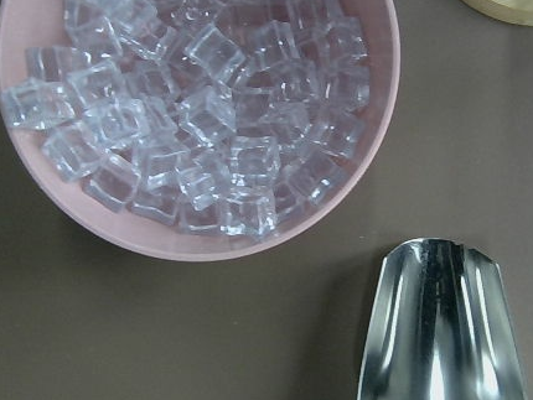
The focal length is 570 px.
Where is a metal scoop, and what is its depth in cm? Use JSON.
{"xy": [441, 391], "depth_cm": 34.6}
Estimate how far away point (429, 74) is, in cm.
37.3
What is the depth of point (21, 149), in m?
0.28
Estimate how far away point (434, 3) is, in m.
0.37
